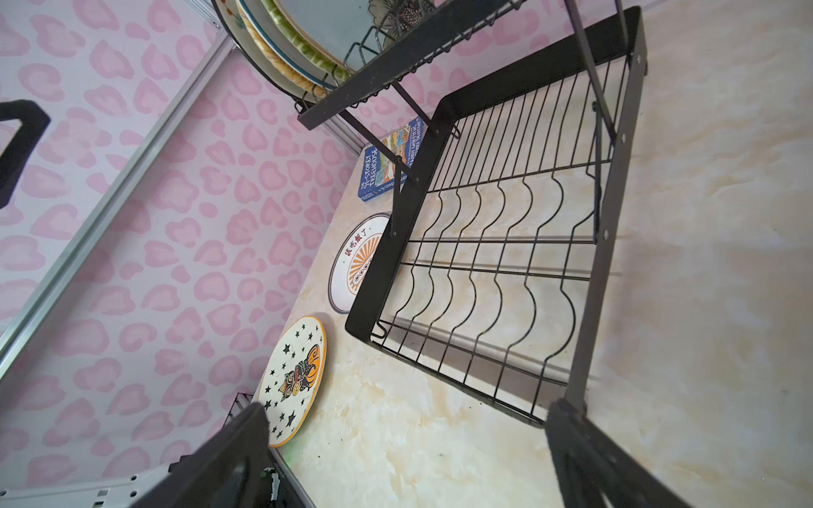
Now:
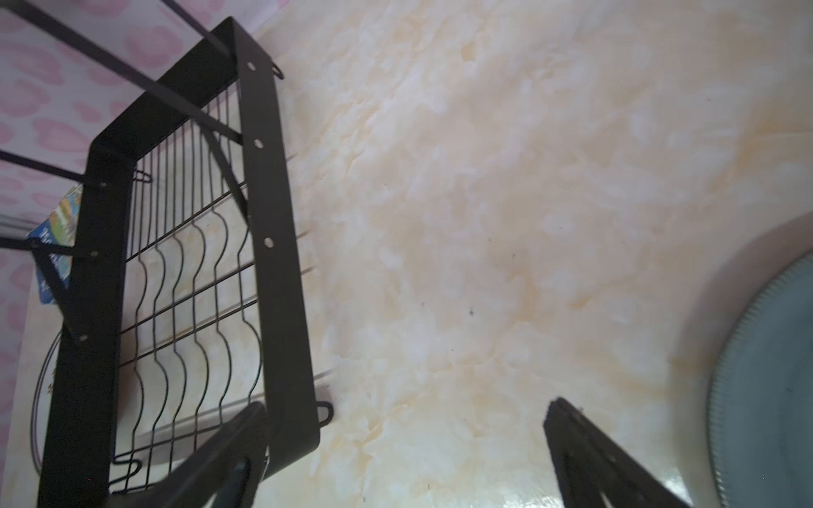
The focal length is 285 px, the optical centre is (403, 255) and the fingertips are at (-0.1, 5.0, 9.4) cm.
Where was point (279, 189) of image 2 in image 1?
[621, 187]
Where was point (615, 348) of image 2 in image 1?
out of view
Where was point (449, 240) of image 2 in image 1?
out of view
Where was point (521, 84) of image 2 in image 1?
out of view
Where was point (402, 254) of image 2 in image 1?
[768, 318]
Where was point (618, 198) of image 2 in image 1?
out of view
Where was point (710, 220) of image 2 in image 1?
out of view
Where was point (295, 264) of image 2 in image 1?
[609, 263]
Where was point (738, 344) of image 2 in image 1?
out of view
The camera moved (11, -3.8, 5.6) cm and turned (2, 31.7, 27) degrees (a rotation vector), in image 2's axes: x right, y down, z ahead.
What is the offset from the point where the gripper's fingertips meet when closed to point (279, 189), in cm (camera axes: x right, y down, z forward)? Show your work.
In image 1: (621, 187)
Lens distortion: small
Without the rotation = (621, 187) rotated by (-2, -31.7, -27) degrees = (396, 167)
Shift in x = 396 − 279 = 117 px
Pixels from centre = 396 − 403 = -7 px
Depth = (focal length × move right − pixels from centre × move ahead) ÷ shift = (285 × 11 − (-7) × 5.6) ÷ 117 = (3135 − (-39.2)) ÷ 117 = 3174.2 ÷ 117 = 27.1 cm
Right of the camera ≈ -11.9 cm
Down from the camera ≈ -5.9 cm
Offset = (right, down, depth) − fingertips = (-11.9, -5.9, 27.1) − (-0.1, 5.0, 9.4) = (-11.8, -10.9, 17.7) cm
Between the fingers? no
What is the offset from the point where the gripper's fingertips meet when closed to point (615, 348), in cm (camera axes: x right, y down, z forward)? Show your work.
In image 1: out of view, so can't triangulate
Estimated depth ≈ 17.3 cm
Right of the camera ≈ 12.9 cm
Down from the camera ≈ 5.3 cm
Offset = (right, down, depth) − fingertips = (12.9, 5.3, 17.3) − (-0.1, 5.0, 9.4) = (13.0, 0.3, 7.9) cm
Between the fingers? no
